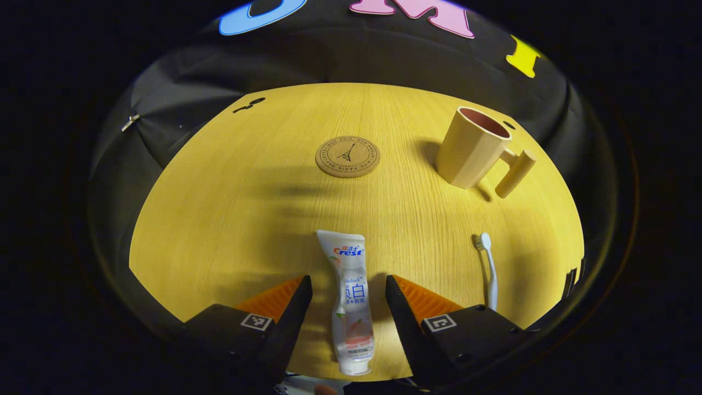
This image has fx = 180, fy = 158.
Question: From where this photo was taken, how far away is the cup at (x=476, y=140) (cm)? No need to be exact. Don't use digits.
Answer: fourteen centimetres

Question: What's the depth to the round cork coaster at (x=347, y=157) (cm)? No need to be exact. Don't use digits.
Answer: twenty-three centimetres

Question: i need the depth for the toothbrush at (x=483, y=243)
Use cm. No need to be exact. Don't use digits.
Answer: fifteen centimetres

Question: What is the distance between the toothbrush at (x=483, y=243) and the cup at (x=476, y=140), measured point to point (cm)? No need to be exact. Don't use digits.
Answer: thirteen centimetres

